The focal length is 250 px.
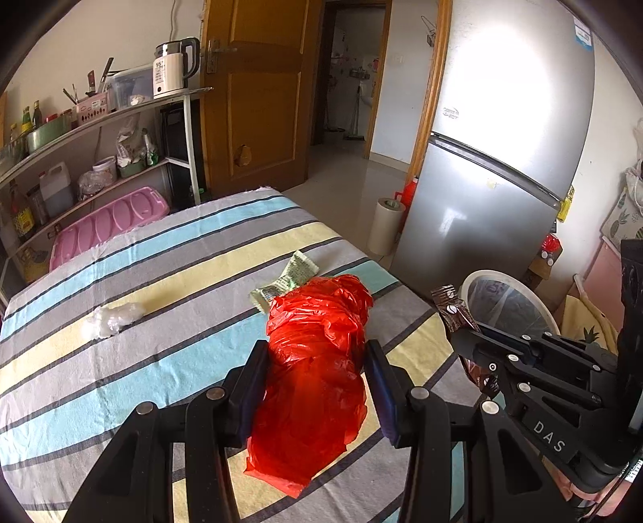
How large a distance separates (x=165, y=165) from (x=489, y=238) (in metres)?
1.48

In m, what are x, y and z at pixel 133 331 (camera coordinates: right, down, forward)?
(-0.186, 0.050, 0.193)

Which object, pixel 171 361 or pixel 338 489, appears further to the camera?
pixel 171 361

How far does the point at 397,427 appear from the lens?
6.6 cm

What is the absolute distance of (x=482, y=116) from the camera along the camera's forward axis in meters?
0.47

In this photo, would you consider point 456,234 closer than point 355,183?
Yes

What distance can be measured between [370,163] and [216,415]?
2.68m

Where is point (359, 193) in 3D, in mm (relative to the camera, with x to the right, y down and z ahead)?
(294, -637, 1696)

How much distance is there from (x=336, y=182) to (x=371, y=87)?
240.7 centimetres

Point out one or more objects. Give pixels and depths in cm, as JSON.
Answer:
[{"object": "white plastic wad", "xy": [110, 319], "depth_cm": 17.4}, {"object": "striped tablecloth", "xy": [140, 362], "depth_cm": 17.2}, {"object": "white-rimmed trash bin", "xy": [482, 276], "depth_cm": 37.8}, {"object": "silver fridge", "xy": [502, 160], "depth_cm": 50.8}, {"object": "crumpled red plastic bag", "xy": [317, 362], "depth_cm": 9.4}, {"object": "pale wrapper", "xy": [289, 277], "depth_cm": 24.6}]

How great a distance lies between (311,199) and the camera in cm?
153.9

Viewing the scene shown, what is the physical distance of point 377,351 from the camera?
0.349 feet

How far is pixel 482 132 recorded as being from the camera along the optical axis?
501mm

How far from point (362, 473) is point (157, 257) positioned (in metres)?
0.33

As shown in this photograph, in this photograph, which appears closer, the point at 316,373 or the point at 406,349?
the point at 316,373

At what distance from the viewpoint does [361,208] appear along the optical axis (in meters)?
1.51

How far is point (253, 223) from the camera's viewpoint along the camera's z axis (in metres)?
0.34

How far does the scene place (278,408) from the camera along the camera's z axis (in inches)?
3.23
